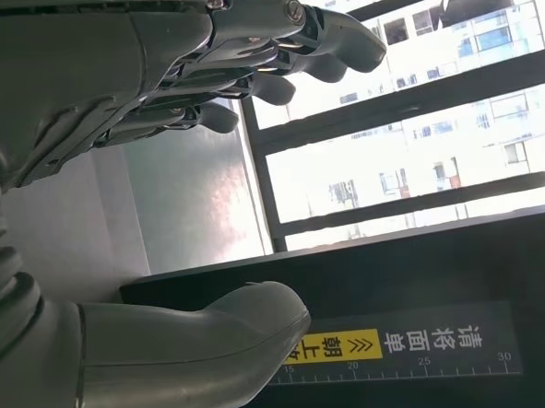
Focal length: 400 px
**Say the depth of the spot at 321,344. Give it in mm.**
268 millimetres or so.

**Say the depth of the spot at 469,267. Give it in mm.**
235 millimetres or so.

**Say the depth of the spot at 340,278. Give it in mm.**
262 millimetres or so.

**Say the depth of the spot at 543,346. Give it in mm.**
224 millimetres or so.

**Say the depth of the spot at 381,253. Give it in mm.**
252 millimetres or so.

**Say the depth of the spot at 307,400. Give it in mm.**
274 millimetres or so.

